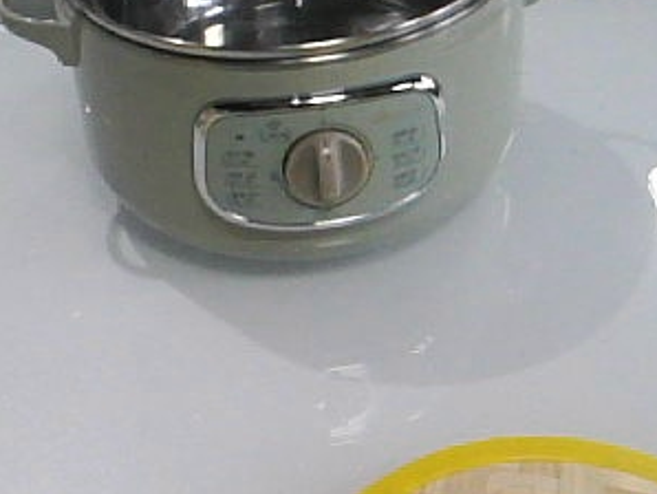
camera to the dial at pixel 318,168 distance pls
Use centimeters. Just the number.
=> 51.2
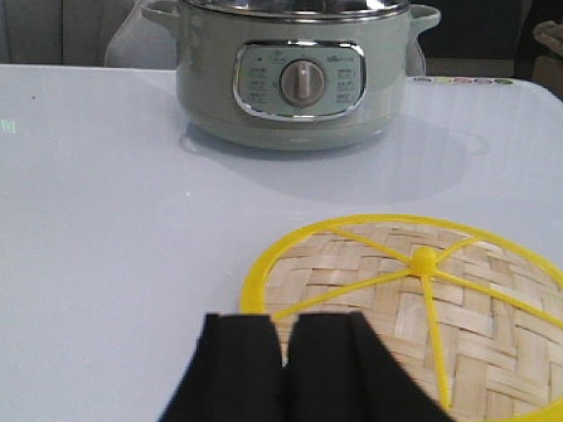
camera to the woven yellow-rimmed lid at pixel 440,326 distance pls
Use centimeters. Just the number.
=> 34.3
